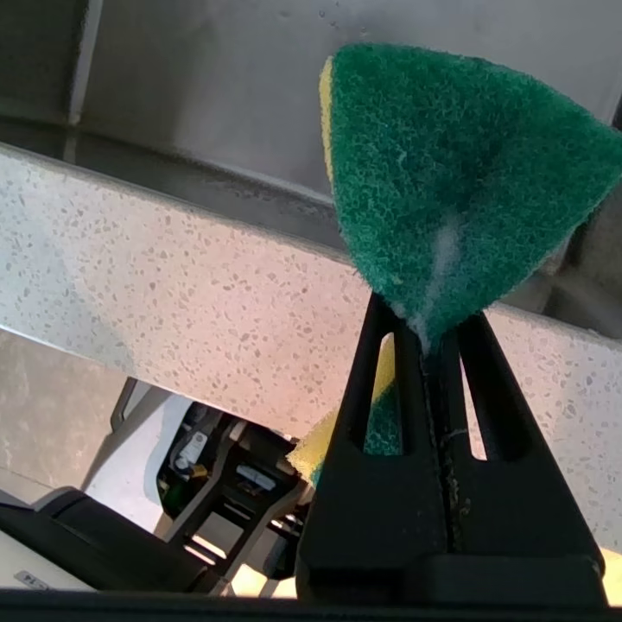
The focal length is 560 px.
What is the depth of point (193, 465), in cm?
105.6
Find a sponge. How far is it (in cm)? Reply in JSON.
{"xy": [457, 172], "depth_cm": 10.1}
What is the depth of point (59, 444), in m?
1.38
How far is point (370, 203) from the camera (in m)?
0.10
